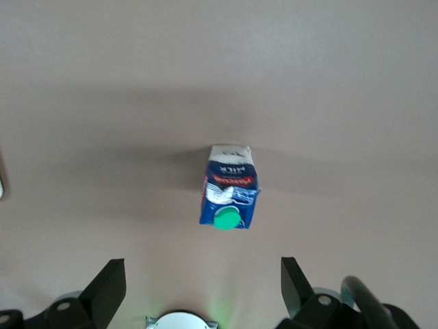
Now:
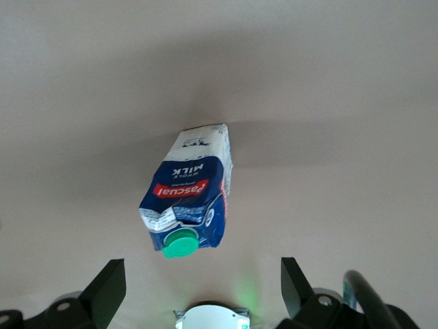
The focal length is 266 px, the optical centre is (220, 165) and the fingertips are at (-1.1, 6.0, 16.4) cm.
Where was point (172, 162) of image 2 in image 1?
[217, 162]
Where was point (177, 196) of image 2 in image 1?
[229, 183]
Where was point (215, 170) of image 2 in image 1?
[255, 172]
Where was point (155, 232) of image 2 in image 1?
[214, 203]
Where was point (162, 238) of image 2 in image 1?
[215, 210]
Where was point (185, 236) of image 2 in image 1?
[234, 212]
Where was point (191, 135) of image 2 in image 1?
[226, 148]
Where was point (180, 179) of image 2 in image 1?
[227, 174]
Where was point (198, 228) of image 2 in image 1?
[244, 208]
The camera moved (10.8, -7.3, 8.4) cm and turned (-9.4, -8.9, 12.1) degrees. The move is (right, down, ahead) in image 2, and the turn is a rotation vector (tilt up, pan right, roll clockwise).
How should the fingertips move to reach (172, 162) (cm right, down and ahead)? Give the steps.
Match in image 1: (217, 162)
Lens distortion: small
Without the rotation = (217, 162) rotated by (9.4, 8.9, -12.1) degrees = (253, 114)
Disparity in x = 253 − 172 = 81 px
Pixels from centre = 253 − 220 = 33 px
Depth = (focal length × move right − pixels from centre × move ahead) ÷ disparity = (266 × 10.8 − 33 × 8.4) ÷ 81 = (2872.8 − 277.2) ÷ 81 = 2595.6 ÷ 81 = 32.0 cm
Right of the camera = (x − centre x) × depth ÷ focal length = (172 − 220) × 32.0 ÷ 266 = -5.8 cm
Down from the camera = (y − centre y) × depth ÷ focal length = (162 − 165) × 32.0 ÷ 266 = -0.4 cm
From the fingertips = (right, down, depth) − fingertips = (-5.8, -0.4, 32.0) − (-1.1, 6.0, 16.4) = (-4.7, -6.4, 15.6) cm
Between the fingers? no
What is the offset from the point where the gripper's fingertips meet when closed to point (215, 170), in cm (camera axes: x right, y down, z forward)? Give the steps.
Match in image 1: (255, 172)
Lens distortion: small
Without the rotation = (255, 172) rotated by (9.4, 8.9, -12.1) degrees = (295, 115)
Disparity in x = 295 − 215 = 80 px
Pixels from centre = 295 − 220 = 75 px
Depth = (focal length × move right − pixels from centre × move ahead) ÷ disparity = (266 × 10.8 − 75 × 8.4) ÷ 80 = (2872.8 − 630) ÷ 80 = 2242.8 ÷ 80 = 28.0 cm
Right of the camera = (x − centre x) × depth ÷ focal length = (215 − 220) × 28.0 ÷ 266 = -0.5 cm
Down from the camera = (y − centre y) × depth ÷ focal length = (170 − 165) × 28.0 ÷ 266 = 0.5 cm
From the fingertips = (right, down, depth) − fingertips = (-0.5, 0.5, 28.0) − (-1.1, 6.0, 16.4) = (0.6, -5.5, 11.6) cm
Between the fingers? no
